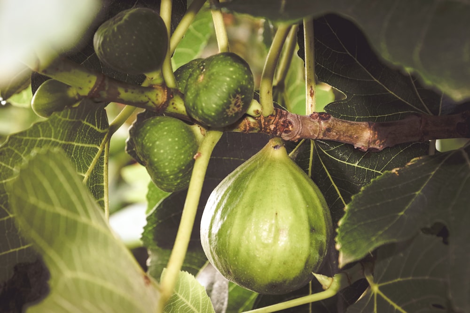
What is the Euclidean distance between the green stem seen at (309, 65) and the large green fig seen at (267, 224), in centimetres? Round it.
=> 8 centimetres
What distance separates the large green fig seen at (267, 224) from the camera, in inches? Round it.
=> 10 inches
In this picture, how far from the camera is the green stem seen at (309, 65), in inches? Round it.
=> 11 inches
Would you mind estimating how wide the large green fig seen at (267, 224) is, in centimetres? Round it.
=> 5 centimetres
